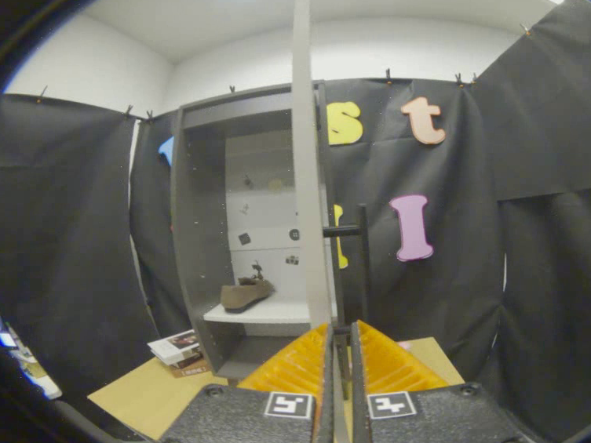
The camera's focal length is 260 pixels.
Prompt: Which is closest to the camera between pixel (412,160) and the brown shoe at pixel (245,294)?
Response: brown shoe at pixel (245,294)

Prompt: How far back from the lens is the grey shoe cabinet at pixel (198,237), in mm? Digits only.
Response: 229

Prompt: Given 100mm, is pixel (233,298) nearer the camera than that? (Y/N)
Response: N.

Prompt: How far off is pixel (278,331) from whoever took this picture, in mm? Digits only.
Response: 276

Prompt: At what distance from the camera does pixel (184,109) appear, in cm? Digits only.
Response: 21.2

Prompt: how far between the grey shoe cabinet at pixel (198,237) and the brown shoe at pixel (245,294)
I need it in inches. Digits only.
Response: 2.9

